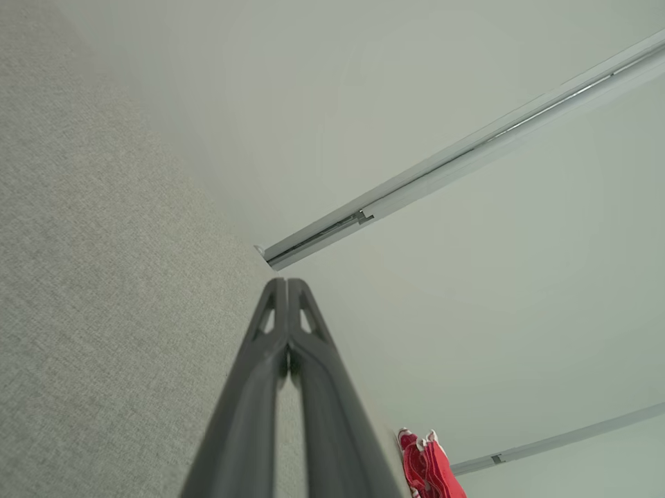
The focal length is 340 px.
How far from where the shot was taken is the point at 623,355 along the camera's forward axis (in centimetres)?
100.3

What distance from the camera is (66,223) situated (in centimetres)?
18.6

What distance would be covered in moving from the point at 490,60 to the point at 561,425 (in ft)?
3.71

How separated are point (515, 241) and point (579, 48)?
38.2cm

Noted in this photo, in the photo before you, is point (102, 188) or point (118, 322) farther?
point (102, 188)

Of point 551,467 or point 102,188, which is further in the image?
point 551,467

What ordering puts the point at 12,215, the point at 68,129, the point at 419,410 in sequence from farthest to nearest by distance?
the point at 419,410, the point at 68,129, the point at 12,215

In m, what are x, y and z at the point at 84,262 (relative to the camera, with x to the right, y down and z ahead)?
(-0.147, 0.008, 0.184)

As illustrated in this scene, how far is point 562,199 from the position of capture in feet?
2.55

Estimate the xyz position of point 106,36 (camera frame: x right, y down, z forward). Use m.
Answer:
(-0.412, -0.392, 0.581)

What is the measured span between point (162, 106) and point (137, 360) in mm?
619

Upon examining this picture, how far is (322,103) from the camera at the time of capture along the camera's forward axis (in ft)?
2.19

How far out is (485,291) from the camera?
878mm

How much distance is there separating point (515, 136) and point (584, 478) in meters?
1.12

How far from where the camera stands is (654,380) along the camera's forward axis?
105.6 centimetres

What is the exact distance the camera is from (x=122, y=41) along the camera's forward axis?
1.930 feet

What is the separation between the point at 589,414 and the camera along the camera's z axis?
3.668ft

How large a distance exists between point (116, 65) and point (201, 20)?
18.4 centimetres

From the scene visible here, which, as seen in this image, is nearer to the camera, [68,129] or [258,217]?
[68,129]

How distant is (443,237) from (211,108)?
1.863 ft

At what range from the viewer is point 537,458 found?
117.7cm

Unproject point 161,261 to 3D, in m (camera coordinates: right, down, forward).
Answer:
(-0.131, 0.009, 0.247)

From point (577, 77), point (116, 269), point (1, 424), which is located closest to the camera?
point (1, 424)
